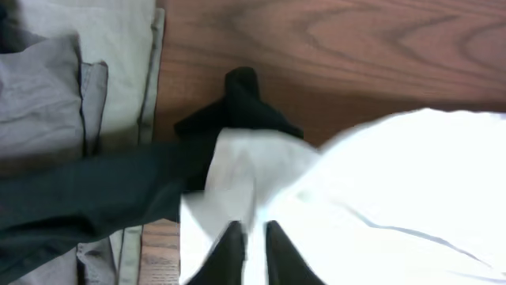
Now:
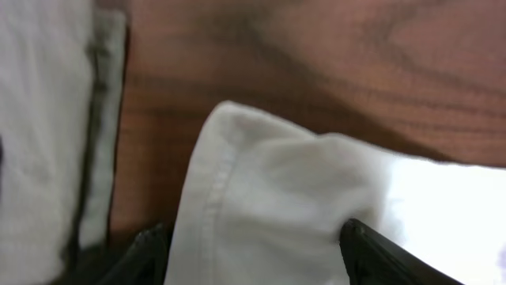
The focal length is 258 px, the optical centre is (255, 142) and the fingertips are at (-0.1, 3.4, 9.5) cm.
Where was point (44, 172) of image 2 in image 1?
[129, 83]
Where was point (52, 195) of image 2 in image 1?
[133, 92]
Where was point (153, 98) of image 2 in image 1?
[178, 55]
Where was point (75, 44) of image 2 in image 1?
[146, 23]
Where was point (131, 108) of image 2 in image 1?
[166, 59]
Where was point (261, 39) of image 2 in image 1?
[236, 27]
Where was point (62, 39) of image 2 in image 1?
[140, 21]
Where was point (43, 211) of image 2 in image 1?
[130, 99]
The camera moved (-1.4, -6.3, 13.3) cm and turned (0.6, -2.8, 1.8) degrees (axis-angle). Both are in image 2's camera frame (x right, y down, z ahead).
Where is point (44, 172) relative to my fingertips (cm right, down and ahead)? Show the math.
Match in image 1: (129, 83)
Lens distortion: small
Without the rotation = (129, 83) rotated by (-0.6, 2.8, -1.8) degrees = (143, 91)
Shift in x = 143 - 44 = 99 px
Pixels from centre = 143 - 255 = -112 px
Depth = (focal length · move right - pixels from centre · move ahead) / shift = (258 · (-1.4) - (-112) · 13.3) / 99 = (-361.2 - (-1489.6)) / 99 = 1128.4 / 99 = 11.4 cm
Right of the camera ≈ -9.5 cm
Down from the camera ≈ 1.3 cm
Offset = (right, down, depth) - fingertips = (-9.5, 1.3, 11.4) - (-0.1, 3.4, 9.5) = (-9.4, -2.1, 1.9) cm
Between the fingers? no
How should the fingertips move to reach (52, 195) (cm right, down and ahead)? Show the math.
Match in image 1: (133, 92)
Lens distortion: small
Without the rotation = (133, 92) rotated by (-0.6, 2.8, -1.8) degrees = (147, 99)
Shift in y = 99 - 195 = -96 px
Pixels from centre = 99 - 142 = -43 px
Depth = (focal length · move down - pixels from centre · move ahead) / shift = (258 · (-6.3) - (-43) · 13.3) / (-96) = (-1625.4 - (-571.9)) / (-96) = -1053.5 / (-96) = 11.0 cm
Right of the camera ≈ -8.8 cm
Down from the camera ≈ 2.3 cm
Offset = (right, down, depth) - fingertips = (-8.8, 2.3, 11.0) - (-0.1, 3.4, 9.5) = (-8.7, -1.1, 1.5) cm
Between the fingers? no
